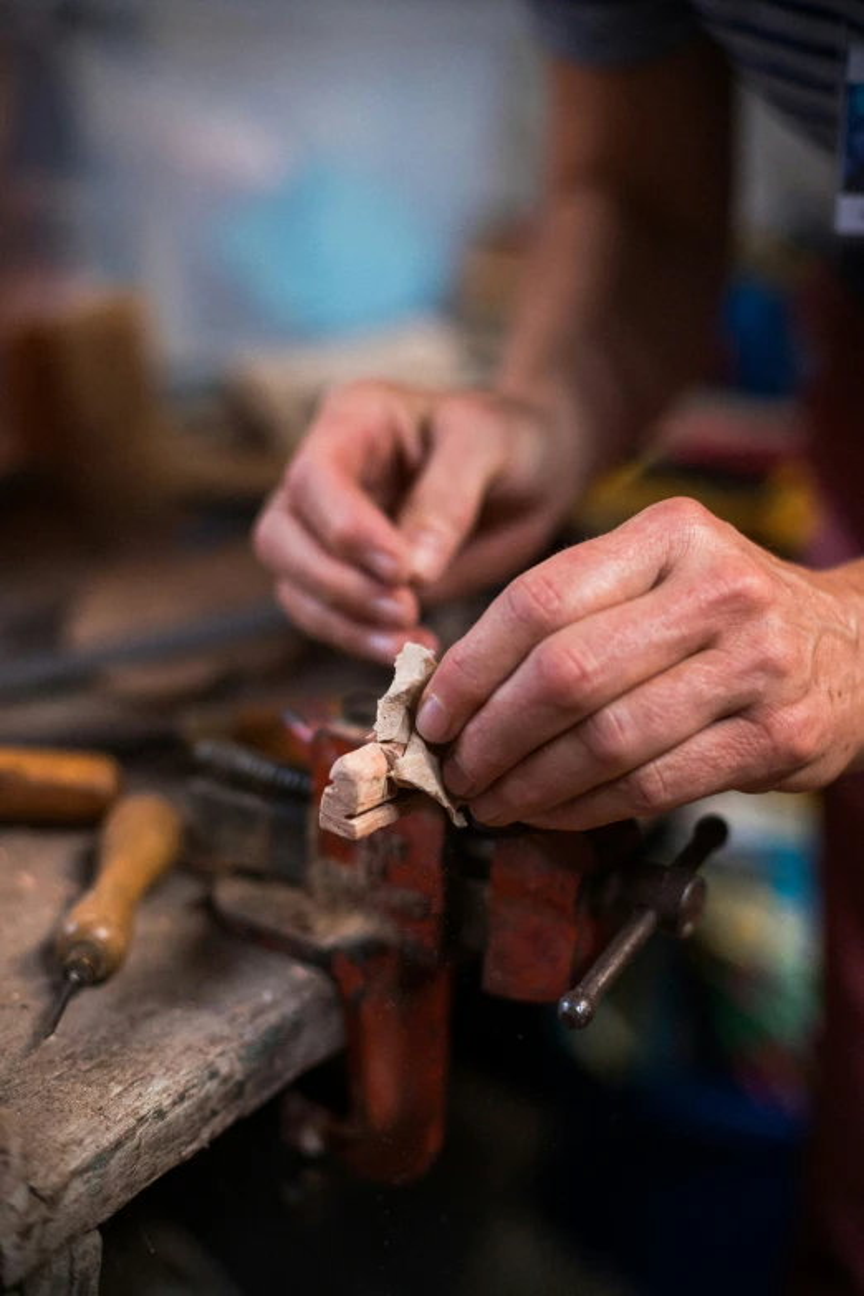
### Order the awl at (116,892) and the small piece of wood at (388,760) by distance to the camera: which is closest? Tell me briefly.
Closer: the small piece of wood

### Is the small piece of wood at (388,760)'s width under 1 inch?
nope

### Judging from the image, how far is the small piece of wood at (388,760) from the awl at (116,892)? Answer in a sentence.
They're about 5.9 inches apart.

